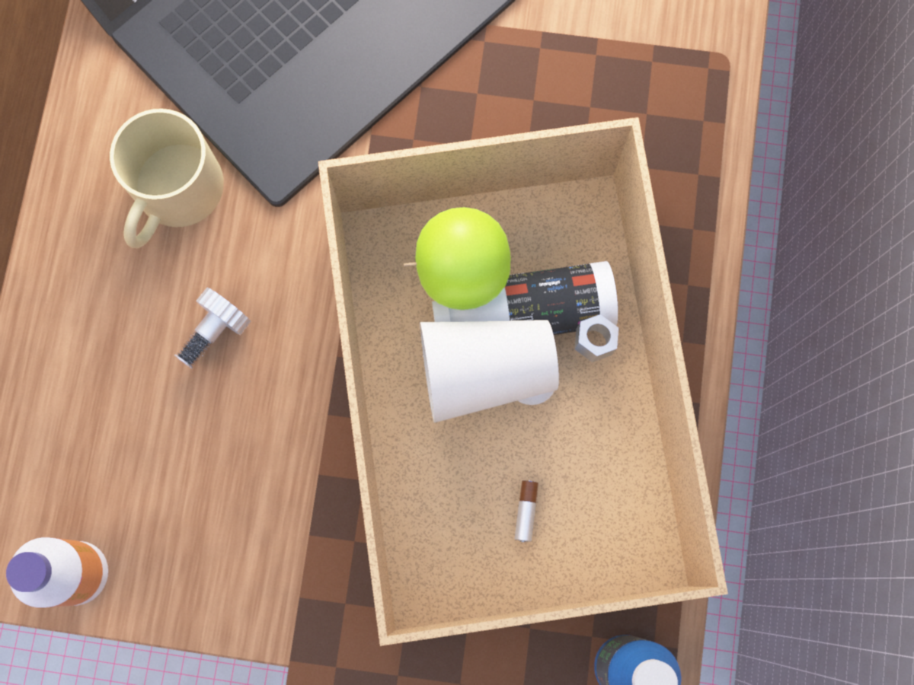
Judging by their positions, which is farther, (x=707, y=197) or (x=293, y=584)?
(x=707, y=197)

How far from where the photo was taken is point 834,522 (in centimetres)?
141.1

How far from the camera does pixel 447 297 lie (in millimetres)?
927

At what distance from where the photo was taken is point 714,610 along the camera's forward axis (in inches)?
71.11

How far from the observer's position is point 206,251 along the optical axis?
1045 mm

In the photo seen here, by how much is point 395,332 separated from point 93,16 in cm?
40.4

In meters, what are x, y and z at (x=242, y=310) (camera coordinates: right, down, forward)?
(-0.190, -0.029, 1.034)

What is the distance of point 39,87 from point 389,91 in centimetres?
55.2

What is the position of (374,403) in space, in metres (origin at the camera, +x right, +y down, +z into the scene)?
(-0.072, 0.053, 1.011)

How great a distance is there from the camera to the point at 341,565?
3.234 feet

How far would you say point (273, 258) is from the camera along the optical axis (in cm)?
104.3

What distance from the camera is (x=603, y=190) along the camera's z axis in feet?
3.443

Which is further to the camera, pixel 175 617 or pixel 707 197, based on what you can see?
pixel 707 197

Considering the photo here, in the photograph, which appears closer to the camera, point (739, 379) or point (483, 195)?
point (483, 195)

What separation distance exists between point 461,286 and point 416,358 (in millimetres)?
125

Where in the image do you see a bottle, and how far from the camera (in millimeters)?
[57, 572], 892 millimeters

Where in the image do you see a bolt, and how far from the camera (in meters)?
[212, 325], 0.997 meters

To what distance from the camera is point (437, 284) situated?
0.921m

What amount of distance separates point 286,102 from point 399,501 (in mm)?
376
